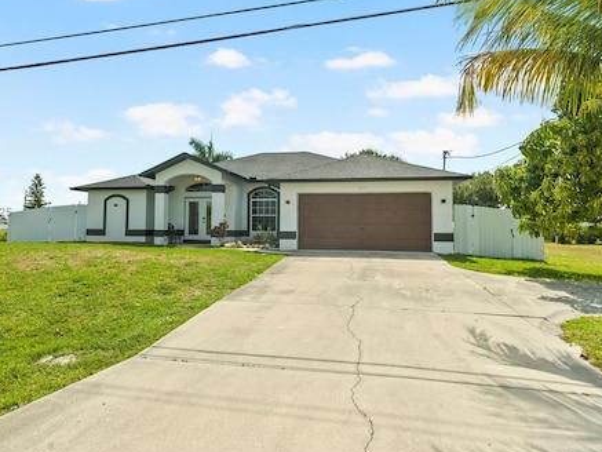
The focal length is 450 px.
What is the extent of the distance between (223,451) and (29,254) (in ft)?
37.9

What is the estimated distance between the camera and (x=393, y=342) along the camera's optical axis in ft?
21.7

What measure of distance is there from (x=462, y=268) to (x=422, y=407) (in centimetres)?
1030

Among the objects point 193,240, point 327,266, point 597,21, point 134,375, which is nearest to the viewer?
point 134,375

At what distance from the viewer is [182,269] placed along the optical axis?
1139 cm

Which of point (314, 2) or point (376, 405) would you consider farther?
point (314, 2)

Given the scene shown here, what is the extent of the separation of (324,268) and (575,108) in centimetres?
736

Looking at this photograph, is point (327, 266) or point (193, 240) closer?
point (327, 266)

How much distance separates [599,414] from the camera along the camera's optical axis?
15.1 feet

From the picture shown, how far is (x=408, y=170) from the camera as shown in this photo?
61.1 ft

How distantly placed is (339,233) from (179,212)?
28.1ft

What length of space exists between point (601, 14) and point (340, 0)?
404cm

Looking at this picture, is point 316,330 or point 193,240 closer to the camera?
point 316,330

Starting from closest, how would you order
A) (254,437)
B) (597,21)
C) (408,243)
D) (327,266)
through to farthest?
(254,437) < (597,21) < (327,266) < (408,243)

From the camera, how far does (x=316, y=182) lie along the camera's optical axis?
18.7m

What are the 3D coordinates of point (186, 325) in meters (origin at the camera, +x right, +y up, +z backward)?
(-1.89, -1.63, -7.28)

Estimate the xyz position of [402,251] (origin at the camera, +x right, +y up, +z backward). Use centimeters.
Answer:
(405, -101, -1823)

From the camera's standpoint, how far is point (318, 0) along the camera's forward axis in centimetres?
810

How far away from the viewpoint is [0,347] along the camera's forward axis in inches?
254

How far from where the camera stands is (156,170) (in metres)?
20.7

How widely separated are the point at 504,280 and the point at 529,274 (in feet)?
6.05

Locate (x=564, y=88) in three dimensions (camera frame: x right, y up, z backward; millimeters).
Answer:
(4530, 2379, -7936)

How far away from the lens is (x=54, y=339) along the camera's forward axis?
6.74 m
